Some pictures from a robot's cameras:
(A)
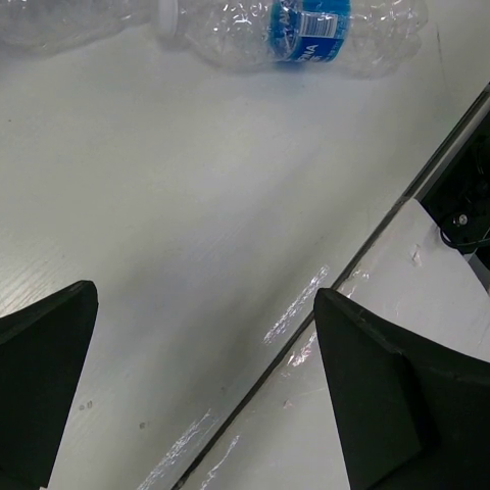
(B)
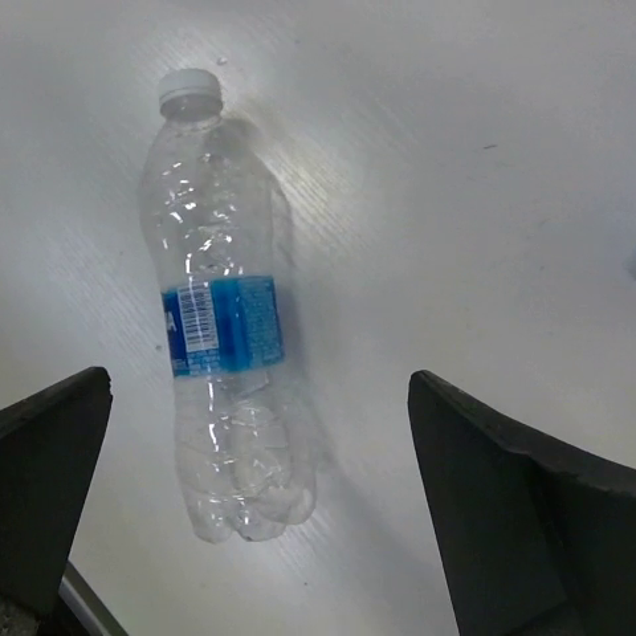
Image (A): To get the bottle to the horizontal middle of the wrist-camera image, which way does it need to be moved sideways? left
